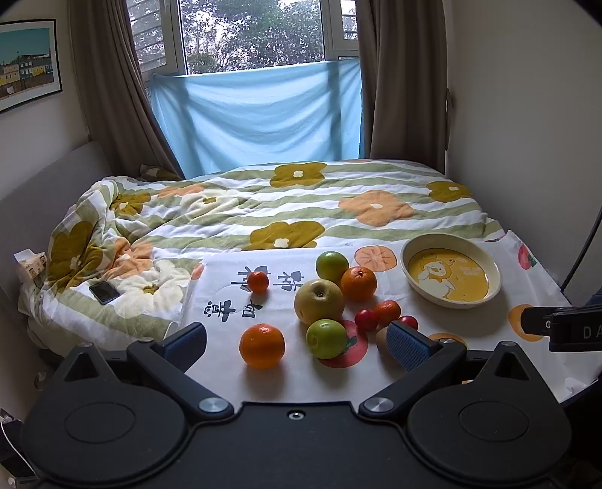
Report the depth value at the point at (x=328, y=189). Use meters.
1.209 meters

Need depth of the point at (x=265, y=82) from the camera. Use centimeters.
143.0 centimeters

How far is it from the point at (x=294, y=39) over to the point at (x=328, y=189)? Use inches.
40.2 inches

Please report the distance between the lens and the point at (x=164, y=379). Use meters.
0.072 meters

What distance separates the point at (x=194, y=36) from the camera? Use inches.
48.0 inches

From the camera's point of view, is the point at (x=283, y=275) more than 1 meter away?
No

